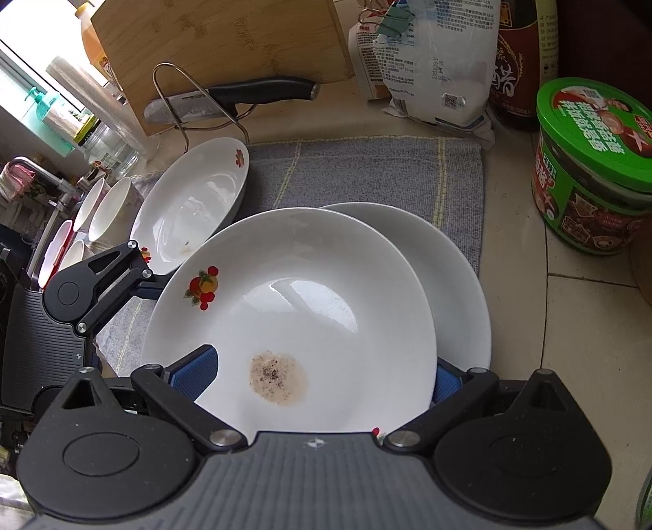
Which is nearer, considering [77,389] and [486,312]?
[77,389]

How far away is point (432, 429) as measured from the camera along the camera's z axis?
0.197ft

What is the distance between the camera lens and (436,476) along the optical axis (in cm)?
4.5

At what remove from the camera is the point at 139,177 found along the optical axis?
0.454 metres

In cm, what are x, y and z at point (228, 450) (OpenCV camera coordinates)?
(-1.9, 3.6, 5.5)

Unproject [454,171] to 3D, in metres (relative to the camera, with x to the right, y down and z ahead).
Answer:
(0.105, -0.082, 0.204)

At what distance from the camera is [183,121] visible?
0.345m

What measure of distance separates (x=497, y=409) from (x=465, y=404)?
0.073ft

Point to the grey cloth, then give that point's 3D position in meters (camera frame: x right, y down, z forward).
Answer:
(367, 175), at (0.042, -0.085, 0.238)

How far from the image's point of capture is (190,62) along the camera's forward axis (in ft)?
0.859

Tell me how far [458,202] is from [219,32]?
28.4 cm

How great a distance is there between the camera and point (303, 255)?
0.558ft

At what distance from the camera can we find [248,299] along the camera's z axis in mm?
181

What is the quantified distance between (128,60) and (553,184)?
49.6 cm

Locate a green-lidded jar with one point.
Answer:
(591,171)

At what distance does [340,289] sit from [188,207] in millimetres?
248

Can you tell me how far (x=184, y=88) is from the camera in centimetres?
29.1

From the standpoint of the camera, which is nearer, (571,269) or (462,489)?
(462,489)

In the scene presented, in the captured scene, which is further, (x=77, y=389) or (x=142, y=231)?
(x=142, y=231)

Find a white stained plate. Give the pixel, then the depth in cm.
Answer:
(310, 294), 16.9 cm
